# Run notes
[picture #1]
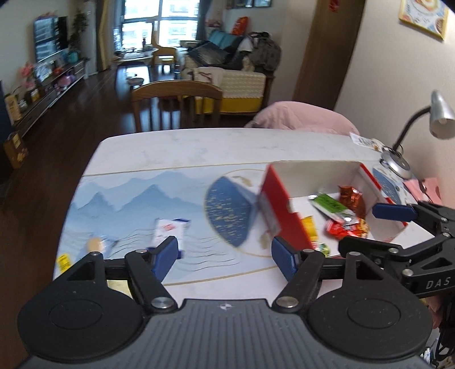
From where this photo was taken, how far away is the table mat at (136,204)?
around 423 mm
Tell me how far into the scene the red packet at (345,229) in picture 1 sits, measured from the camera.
around 400 mm
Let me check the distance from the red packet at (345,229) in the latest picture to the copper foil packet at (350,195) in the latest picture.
around 102 mm
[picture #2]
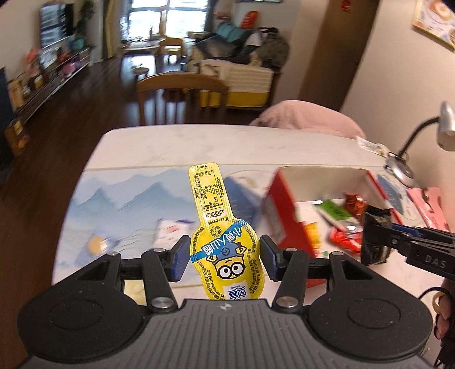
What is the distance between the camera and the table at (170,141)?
around 561 mm
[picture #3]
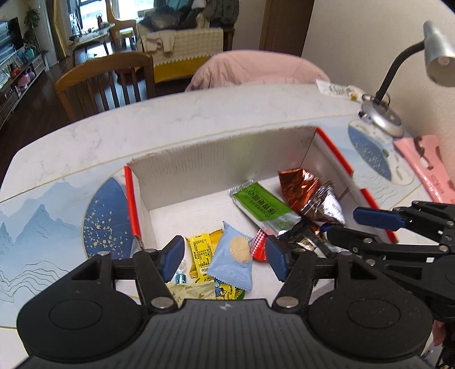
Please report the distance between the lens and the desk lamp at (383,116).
around 505 mm
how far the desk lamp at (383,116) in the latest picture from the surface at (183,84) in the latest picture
around 1758 mm
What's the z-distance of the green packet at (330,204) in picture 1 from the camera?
around 448 mm
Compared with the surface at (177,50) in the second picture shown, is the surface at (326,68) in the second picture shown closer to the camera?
yes
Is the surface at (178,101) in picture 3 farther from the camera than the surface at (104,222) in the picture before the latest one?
yes
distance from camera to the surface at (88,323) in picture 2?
around 43 mm
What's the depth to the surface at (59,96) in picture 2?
around 2155 mm
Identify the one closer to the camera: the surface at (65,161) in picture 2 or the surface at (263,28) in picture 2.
the surface at (65,161) in picture 2
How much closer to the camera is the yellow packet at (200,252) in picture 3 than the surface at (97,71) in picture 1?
3126 mm
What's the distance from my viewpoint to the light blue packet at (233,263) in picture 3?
around 243 mm
